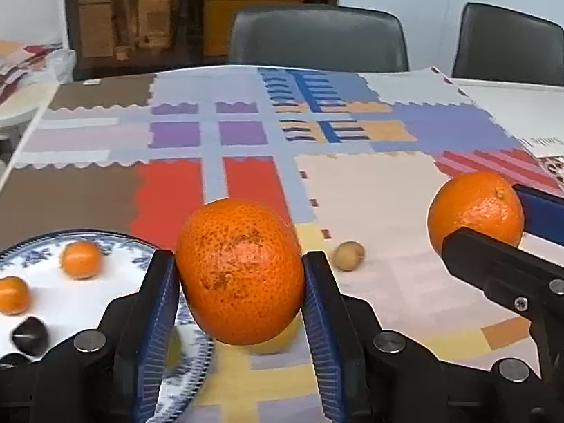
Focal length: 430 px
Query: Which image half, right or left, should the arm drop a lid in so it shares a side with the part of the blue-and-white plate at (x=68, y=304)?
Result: Left
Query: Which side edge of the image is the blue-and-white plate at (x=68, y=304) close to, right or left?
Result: Left
